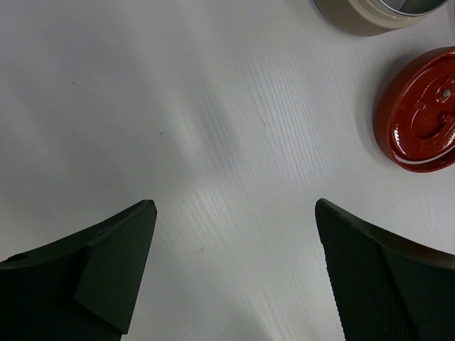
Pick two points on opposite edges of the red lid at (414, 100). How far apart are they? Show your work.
True size ≈ 10.7 cm
Opposite edges: (414, 60), (414, 171)
Size in pixels = 171 - 60 = 111 px
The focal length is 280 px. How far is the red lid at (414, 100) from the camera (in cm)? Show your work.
Depth = focal length × true size / size in pixels = 280 × 10.7 / 111 = 27.0 cm
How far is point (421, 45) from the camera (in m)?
0.267
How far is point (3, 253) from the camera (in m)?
0.204
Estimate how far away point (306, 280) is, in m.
0.286
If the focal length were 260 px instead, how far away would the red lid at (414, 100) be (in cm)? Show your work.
Depth = focal length × true size / size in pixels = 260 × 10.7 / 111 = 25.1 cm
